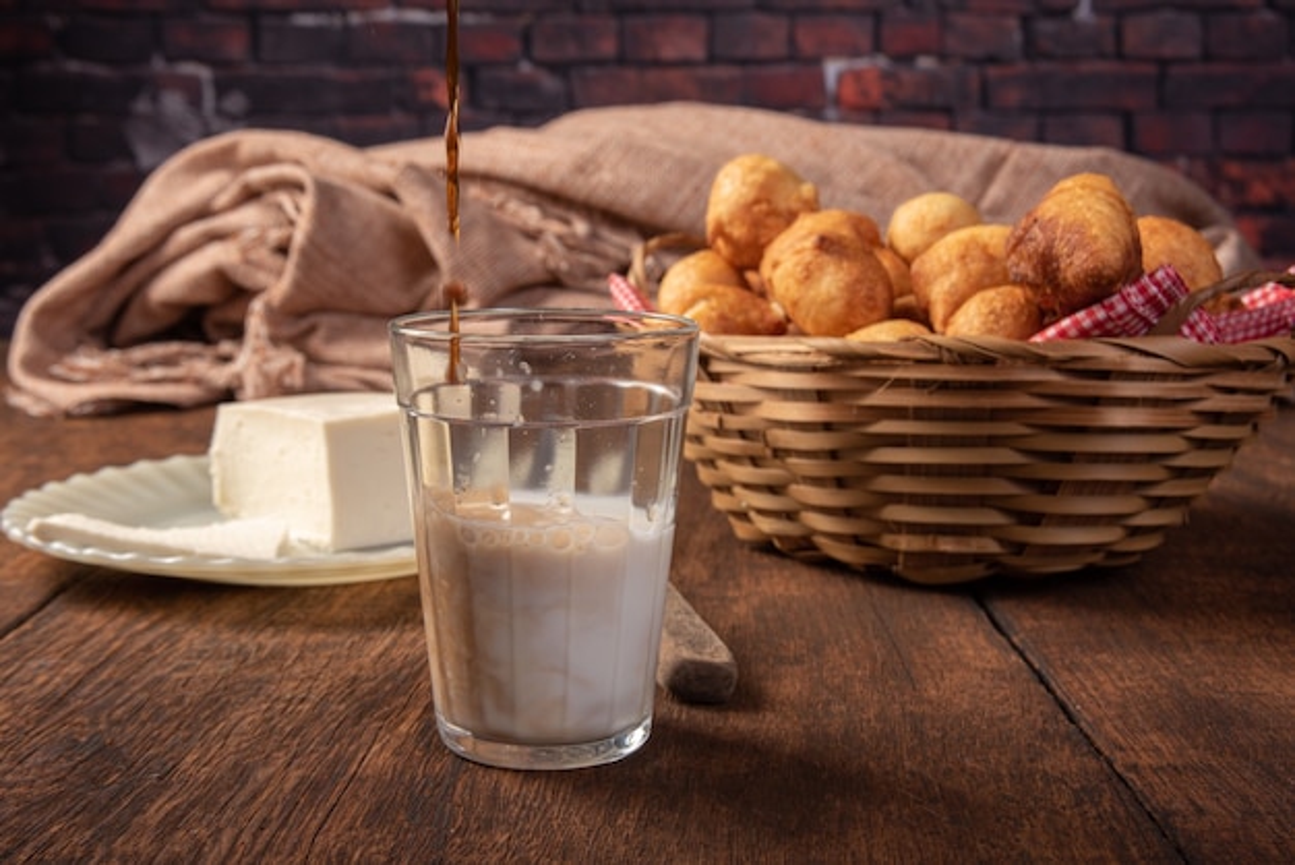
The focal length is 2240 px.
The glass base lies at roughly 47.7 centimetres from the camera.
Comparing the glass of milk with the white cheese block, the object at greater depth is the white cheese block.
The glass rim at <545, 315> is at a depth of 49.9 centimetres.
The depth of the fried dough ball at <1076, 245> is 59.1 centimetres.
Taking depth into account, the glass rim at <545, 315> and the fried dough ball at <1076, 245> are 16.6 centimetres apart.
